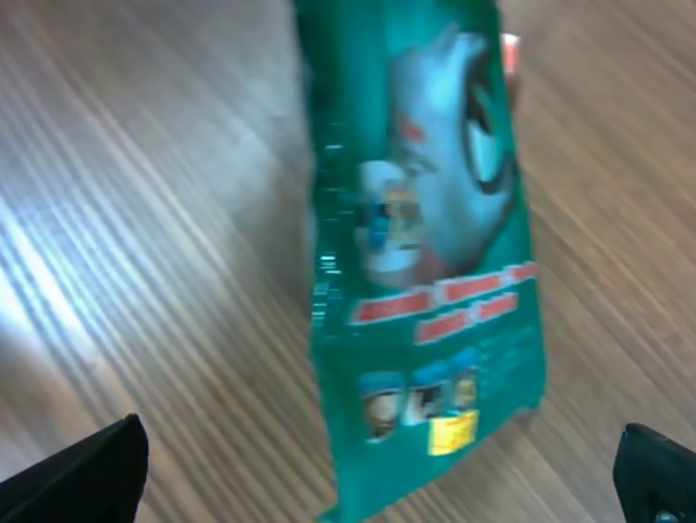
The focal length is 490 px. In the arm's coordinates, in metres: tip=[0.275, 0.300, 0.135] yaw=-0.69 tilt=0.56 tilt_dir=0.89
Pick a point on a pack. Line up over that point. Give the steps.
Pack: at (427, 351)
Going straight down, the gripper lands at: (382, 410)
Error right in the image ≈ 0.014 m
Error up in the image ≈ 0.016 m
Image right, in the arm's axes = (cos(yaw), sin(yaw)) = (cos(-0.69), sin(-0.69)) = (0.771, -0.637)
Image up, in the arm's axes = (-sin(yaw), cos(yaw)) = (0.637, 0.771)
Move = error right × image right + error up × image up = 0.014 × (0.771, -0.637) + 0.016 × (0.637, 0.771) = (0.021, 0.003) m
Target = tip + move = (0.275, 0.300) + (0.021, 0.003) = (0.296, 0.303) m
Distance to move = √(0.021² + 0.003²) = 0.021 m
Lined up before the move (within 0.02 m)? 0.021 ≥ 0.02, so no
